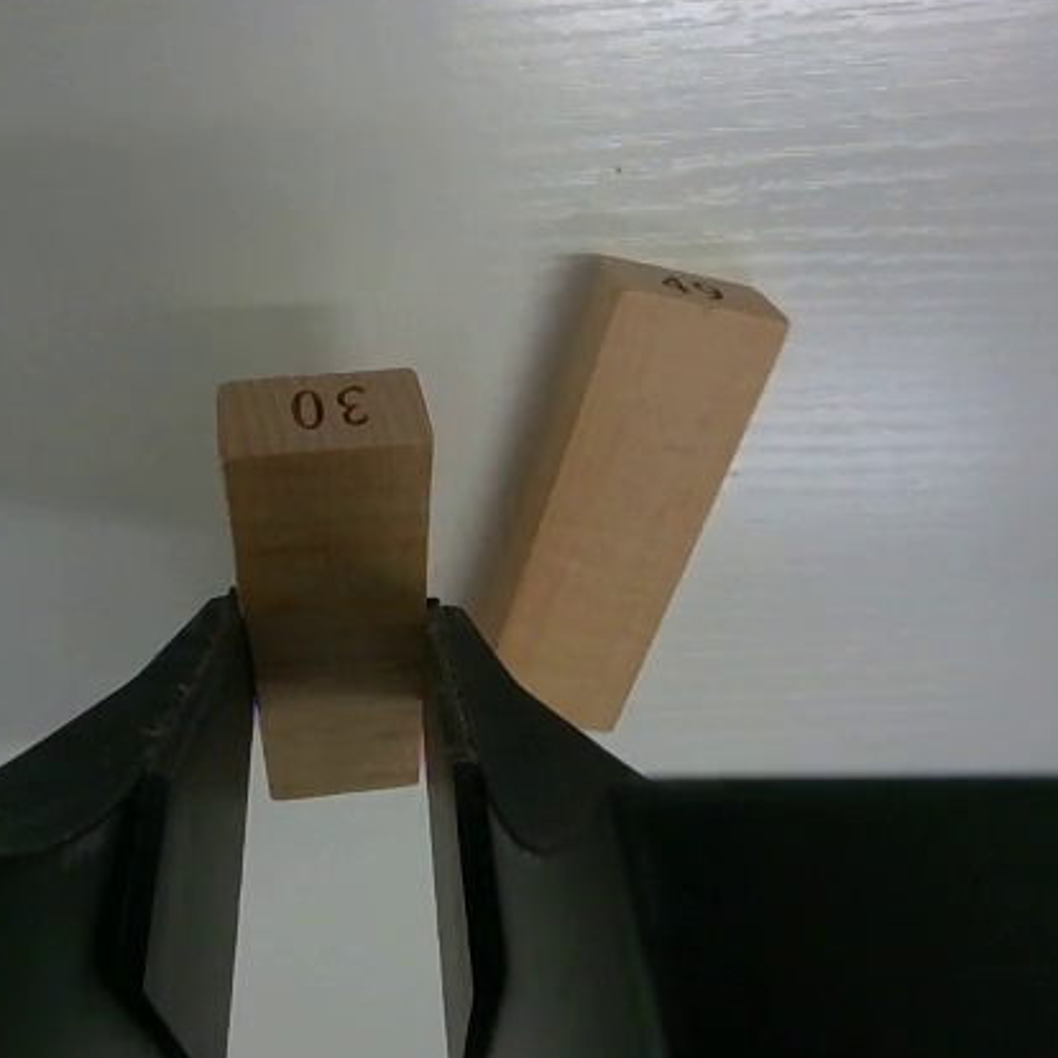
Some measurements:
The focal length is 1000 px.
To get to the numbered plank at column 328, row 456 in this view, which way must the stubby block at column 658, row 392 slide, left or right? Format: JSON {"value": "left"}
Assess: is the numbered plank at column 328, row 456 too wide for a finger spread of 35 mm? Format: JSON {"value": false}
